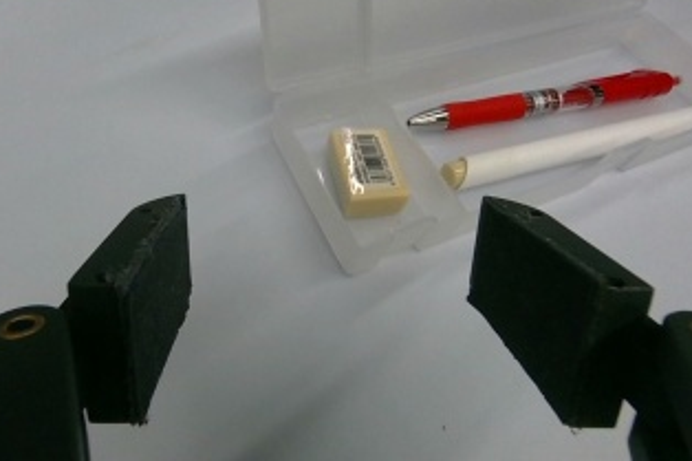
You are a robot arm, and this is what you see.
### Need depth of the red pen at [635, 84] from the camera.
8.9 in.

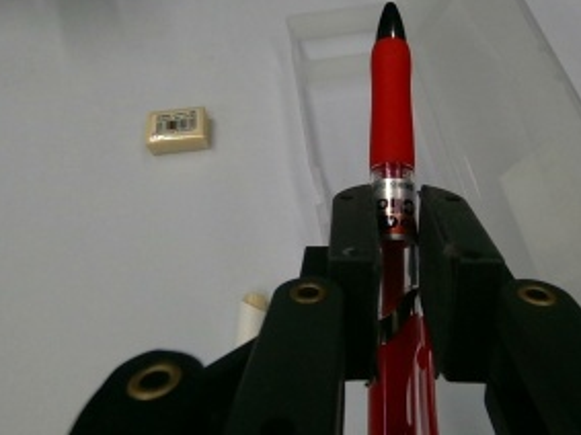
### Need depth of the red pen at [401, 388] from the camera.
3.2 in.

